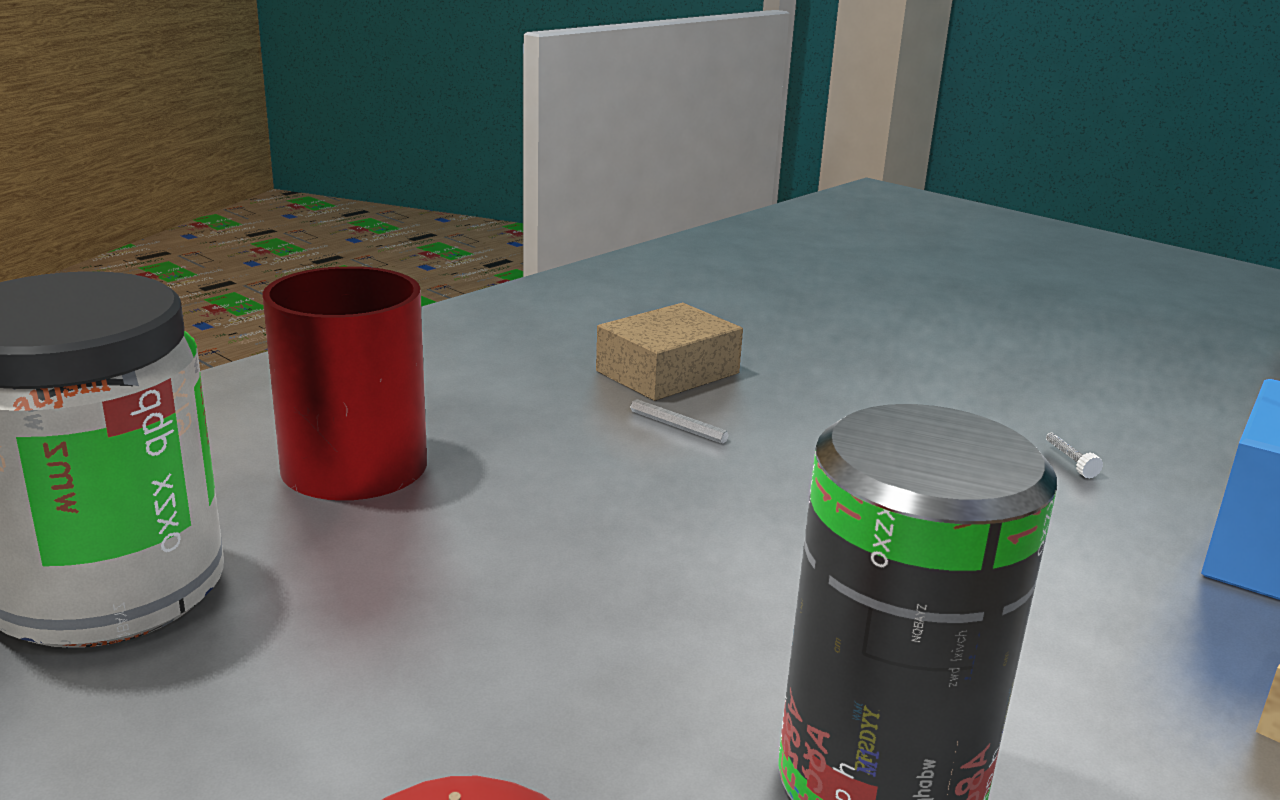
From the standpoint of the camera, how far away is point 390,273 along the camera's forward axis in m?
0.539

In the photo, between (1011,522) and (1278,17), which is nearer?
(1011,522)

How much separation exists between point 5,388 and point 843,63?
3310mm

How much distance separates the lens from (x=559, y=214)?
6.947 feet

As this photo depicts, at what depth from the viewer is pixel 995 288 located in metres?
0.836

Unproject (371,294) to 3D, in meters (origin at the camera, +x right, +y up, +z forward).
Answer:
(-0.128, 0.050, 0.548)

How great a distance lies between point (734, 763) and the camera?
14.85 inches

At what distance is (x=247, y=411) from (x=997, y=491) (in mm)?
423

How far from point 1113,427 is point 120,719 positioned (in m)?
0.504

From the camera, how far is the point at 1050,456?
592 mm

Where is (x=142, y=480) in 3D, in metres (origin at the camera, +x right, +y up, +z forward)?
(-0.172, -0.028, 0.398)

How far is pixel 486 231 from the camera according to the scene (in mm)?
4114

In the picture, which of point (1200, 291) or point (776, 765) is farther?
point (1200, 291)

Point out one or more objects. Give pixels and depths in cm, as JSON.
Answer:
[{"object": "mug", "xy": [347, 380], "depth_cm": 49.6}]

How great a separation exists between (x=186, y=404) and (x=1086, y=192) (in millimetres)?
3579

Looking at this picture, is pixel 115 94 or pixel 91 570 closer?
pixel 91 570

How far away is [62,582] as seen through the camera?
0.398 meters

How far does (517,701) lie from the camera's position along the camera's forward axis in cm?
40.1
